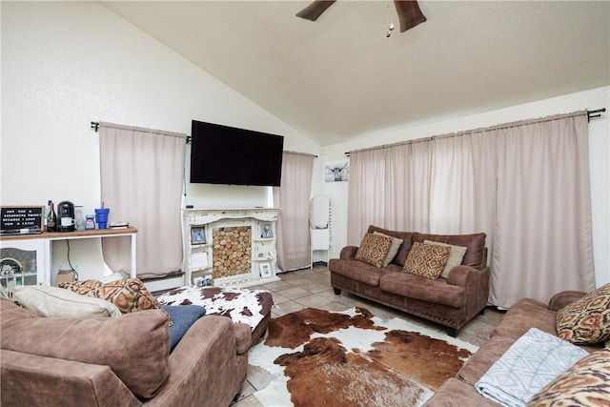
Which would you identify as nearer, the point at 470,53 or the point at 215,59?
the point at 470,53

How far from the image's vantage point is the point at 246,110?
14.5ft

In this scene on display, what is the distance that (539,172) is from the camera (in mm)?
2951

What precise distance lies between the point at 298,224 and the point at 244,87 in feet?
8.00

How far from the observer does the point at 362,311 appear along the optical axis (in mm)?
3170

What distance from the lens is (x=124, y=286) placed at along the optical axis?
1.32 metres

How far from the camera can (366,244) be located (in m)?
3.70

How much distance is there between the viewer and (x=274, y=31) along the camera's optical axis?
2.96 meters

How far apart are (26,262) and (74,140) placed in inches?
54.8

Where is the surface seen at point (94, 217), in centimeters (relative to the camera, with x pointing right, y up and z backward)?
(-236, -16, -312)

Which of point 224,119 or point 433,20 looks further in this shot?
point 224,119

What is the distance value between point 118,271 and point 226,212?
1470 millimetres

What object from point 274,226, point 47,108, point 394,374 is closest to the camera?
point 394,374

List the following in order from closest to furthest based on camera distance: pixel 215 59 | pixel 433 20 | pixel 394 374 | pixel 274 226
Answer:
pixel 394 374 → pixel 433 20 → pixel 215 59 → pixel 274 226

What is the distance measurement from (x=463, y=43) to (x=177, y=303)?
3408mm

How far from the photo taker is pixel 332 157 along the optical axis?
5352 mm

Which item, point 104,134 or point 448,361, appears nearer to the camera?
point 448,361

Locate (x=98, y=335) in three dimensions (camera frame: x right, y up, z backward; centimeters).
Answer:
(-69, -44, -92)

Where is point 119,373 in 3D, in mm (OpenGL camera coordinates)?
(-618, -566, -925)

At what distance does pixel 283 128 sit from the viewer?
489 centimetres

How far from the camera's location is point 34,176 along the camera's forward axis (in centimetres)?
292

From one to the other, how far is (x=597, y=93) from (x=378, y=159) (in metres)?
2.44

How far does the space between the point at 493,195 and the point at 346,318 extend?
2242 millimetres
